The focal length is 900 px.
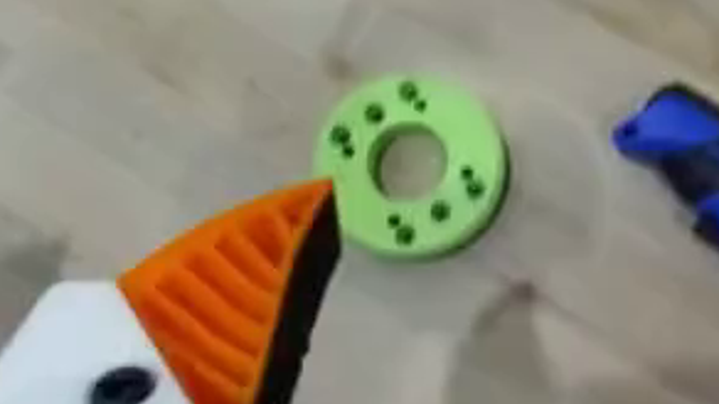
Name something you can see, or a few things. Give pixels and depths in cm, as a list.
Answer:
- screwdriver (700, 173): 37.8 cm

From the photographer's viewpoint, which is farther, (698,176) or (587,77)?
(587,77)

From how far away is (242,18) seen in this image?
47.5 centimetres

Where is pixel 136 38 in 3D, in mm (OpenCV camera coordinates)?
(-112, -85, 485)

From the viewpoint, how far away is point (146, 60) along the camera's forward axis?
1.580 feet

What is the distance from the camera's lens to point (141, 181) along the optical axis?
18.54 inches

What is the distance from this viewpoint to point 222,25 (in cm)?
47.6

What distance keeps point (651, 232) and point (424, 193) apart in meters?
0.110

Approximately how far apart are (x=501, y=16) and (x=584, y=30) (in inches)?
1.69

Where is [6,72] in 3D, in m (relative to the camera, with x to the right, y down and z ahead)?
(-0.178, -0.067, 0.497)

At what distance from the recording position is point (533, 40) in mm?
439

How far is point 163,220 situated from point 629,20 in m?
0.249

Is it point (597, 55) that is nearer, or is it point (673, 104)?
point (673, 104)

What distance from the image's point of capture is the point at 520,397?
0.412 m

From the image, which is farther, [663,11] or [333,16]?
[333,16]

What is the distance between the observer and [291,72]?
1.522ft

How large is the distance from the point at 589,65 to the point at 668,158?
0.070 m

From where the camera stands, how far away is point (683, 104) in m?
0.383
